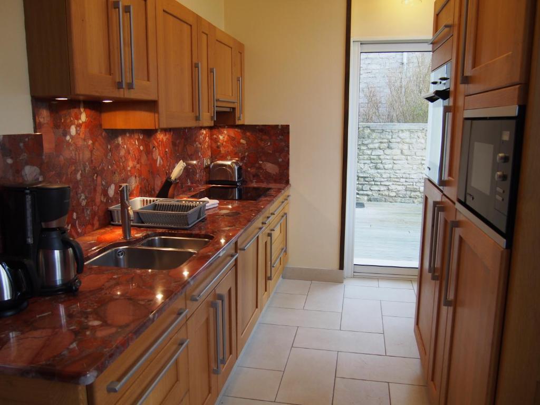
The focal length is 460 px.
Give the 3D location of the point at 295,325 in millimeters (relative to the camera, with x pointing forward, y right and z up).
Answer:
(3326, 182, -890)

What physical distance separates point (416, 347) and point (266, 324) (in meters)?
1.04

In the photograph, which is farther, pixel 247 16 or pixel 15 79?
pixel 247 16

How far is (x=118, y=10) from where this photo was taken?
6.14 ft

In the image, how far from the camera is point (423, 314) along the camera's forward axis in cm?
266

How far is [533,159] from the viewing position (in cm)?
119

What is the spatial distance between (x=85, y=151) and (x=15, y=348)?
1.25 metres

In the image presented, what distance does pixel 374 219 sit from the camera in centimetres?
438

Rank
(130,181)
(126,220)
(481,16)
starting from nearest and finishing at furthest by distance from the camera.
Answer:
(481,16) < (126,220) < (130,181)

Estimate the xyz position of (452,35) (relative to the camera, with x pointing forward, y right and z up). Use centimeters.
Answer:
(206, 82, 75)

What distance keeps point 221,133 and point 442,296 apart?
2.57 m

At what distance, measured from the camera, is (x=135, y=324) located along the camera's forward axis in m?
1.30

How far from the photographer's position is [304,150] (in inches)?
159

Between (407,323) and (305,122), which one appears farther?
(305,122)

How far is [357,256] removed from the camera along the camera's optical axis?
4434mm

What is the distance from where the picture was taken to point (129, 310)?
139 centimetres

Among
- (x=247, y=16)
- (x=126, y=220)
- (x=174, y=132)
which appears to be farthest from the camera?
(x=247, y=16)

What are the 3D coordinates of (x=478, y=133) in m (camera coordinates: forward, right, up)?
(1.58, 0.72, 0.24)

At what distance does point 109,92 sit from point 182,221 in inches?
31.2

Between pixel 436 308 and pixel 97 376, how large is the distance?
1.67 meters

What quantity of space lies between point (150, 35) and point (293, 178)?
2.16m

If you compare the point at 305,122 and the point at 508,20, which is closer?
the point at 508,20

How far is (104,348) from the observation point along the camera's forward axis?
1.17 m
